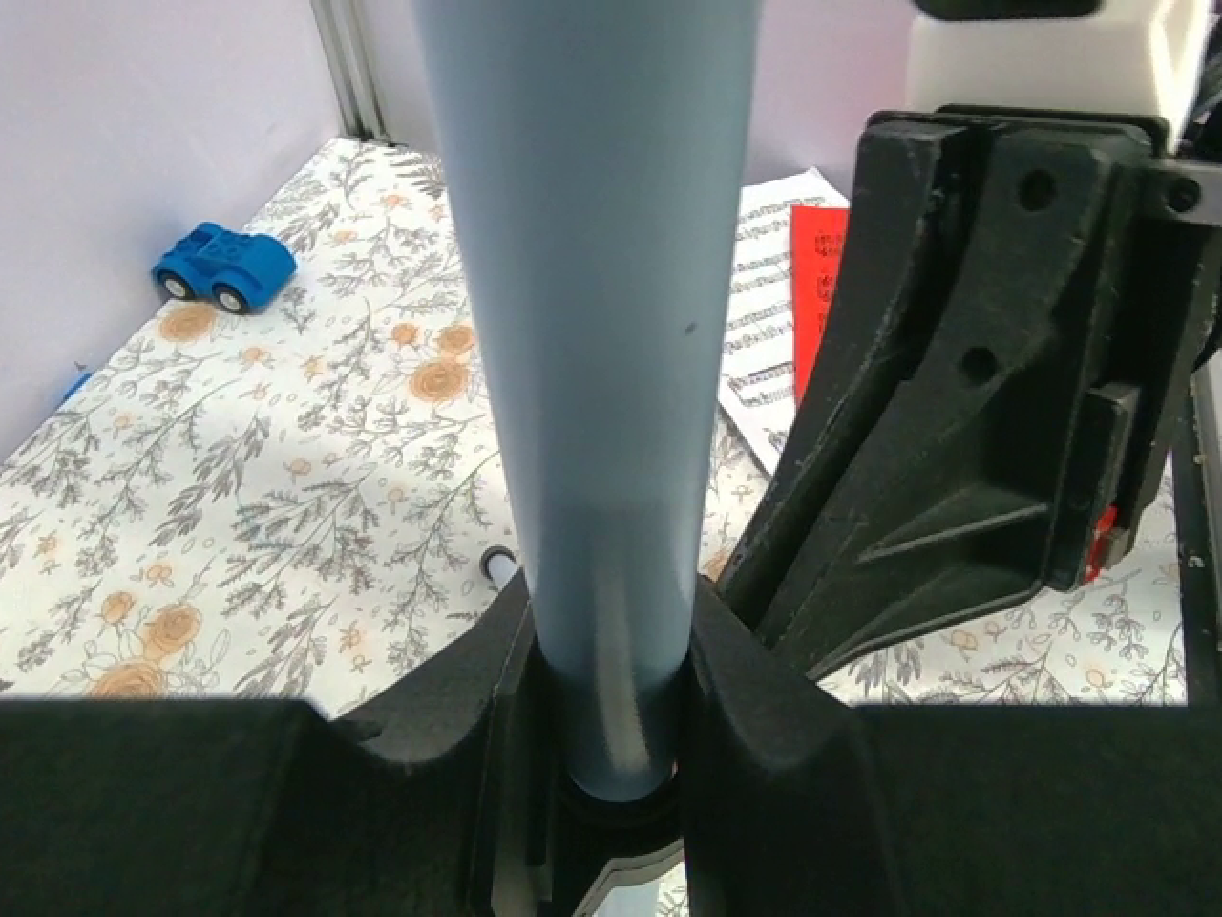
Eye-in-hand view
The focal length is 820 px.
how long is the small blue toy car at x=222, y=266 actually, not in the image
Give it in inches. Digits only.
3.5
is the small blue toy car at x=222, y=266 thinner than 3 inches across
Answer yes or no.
Yes.
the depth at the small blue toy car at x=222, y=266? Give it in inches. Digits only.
23.2
